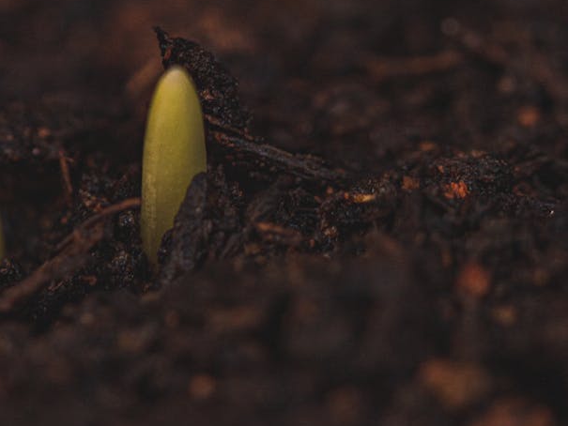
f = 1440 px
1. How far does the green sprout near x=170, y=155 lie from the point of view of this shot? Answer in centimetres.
About 18 cm
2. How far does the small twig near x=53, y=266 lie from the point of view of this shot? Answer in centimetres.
About 17 cm
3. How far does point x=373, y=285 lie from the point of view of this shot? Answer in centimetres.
About 15 cm
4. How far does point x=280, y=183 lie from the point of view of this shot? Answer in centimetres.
About 18 cm
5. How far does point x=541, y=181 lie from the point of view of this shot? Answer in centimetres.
About 19 cm
